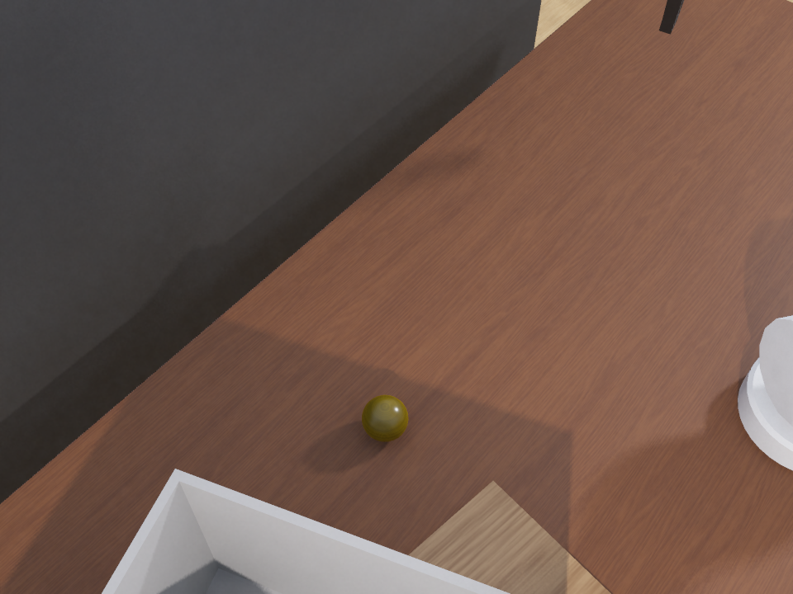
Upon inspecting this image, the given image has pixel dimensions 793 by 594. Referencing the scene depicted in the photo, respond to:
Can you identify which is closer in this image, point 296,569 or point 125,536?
point 296,569

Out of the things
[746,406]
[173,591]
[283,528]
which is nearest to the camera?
[283,528]

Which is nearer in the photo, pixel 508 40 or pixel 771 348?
pixel 771 348

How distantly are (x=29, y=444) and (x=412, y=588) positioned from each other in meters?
0.65

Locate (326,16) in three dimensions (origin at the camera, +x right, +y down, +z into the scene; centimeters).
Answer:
(-8.6, -34.7, 106.6)

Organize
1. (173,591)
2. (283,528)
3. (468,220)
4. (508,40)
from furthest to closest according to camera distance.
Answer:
(508,40), (468,220), (173,591), (283,528)

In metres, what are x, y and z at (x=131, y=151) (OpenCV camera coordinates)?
(-0.283, -0.156, 0.921)

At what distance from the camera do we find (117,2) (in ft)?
2.65

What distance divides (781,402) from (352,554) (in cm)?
41.8

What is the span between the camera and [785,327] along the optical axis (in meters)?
0.73

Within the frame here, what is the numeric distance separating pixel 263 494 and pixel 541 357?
300 mm

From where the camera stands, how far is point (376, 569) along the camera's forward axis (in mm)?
578

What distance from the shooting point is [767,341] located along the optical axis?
0.76 m

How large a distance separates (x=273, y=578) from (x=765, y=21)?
99.9 centimetres

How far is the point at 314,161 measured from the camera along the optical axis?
1.21 meters

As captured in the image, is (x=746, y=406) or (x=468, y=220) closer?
(x=746, y=406)

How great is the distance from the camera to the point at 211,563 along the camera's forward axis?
0.70 metres

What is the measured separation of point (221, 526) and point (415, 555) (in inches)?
7.18

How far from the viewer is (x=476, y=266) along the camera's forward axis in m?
0.93

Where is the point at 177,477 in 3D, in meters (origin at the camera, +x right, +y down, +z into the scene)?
(-0.150, 0.123, 0.589)

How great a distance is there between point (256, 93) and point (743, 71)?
2.073 ft

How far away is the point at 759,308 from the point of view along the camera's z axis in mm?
893

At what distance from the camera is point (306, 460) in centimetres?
78.7
